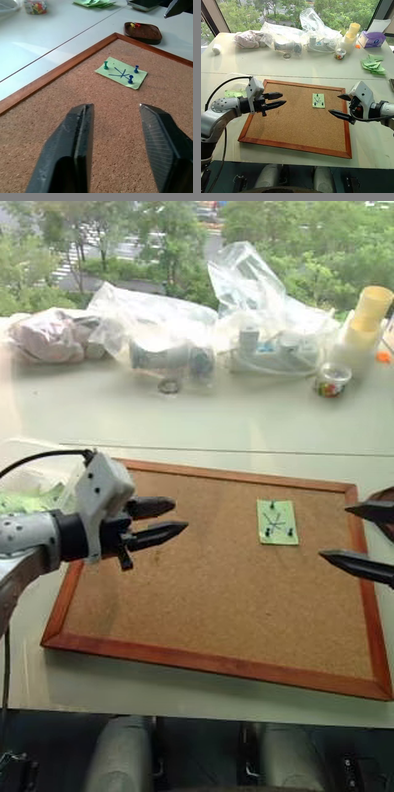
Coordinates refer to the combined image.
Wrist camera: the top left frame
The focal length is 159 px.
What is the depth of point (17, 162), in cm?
15.1
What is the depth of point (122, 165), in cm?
15.7
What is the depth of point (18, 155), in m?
0.156
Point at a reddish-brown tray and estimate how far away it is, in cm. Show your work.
Pixel: (147, 39)
Endpoints: (123, 30), (161, 35)
Size in pixels = sqrt((161 - 123)^2 + (35 - 30)^2) = 38 px
True size ≈ 8.9 cm
Distance = focal length * true size / size in pixels = 159 * 8.9 / 38 = 37.2 cm
